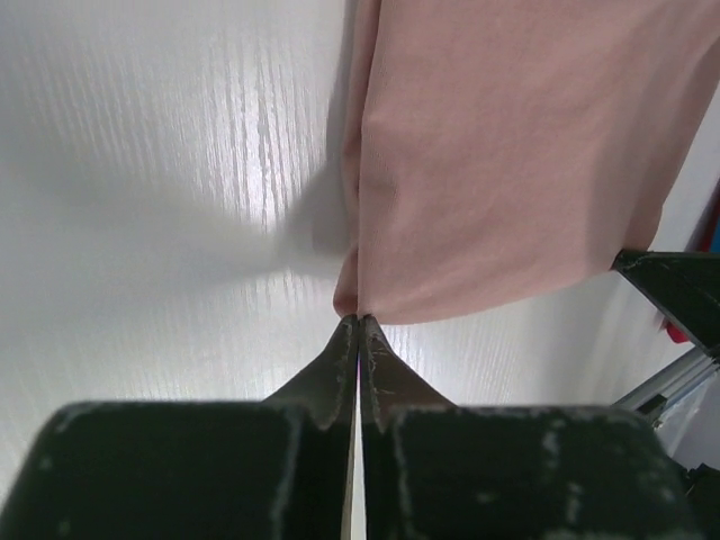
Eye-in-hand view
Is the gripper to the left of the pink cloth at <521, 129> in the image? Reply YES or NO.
YES
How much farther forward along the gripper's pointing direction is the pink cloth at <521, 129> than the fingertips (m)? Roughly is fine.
0.09 m from the fingertips.
